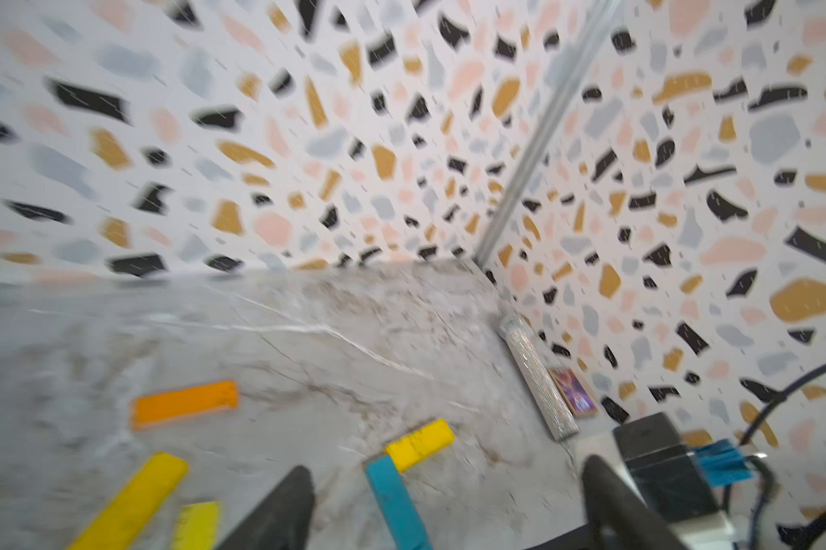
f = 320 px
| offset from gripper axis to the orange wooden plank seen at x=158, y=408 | left 27.4 centimetres, down 14.8 centimetres |
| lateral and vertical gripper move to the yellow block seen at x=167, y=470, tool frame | left 23.9 centimetres, down 17.1 centimetres |
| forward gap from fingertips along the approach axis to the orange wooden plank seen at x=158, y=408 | 17.7 centimetres |
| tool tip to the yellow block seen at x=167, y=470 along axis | 13.0 centimetres |
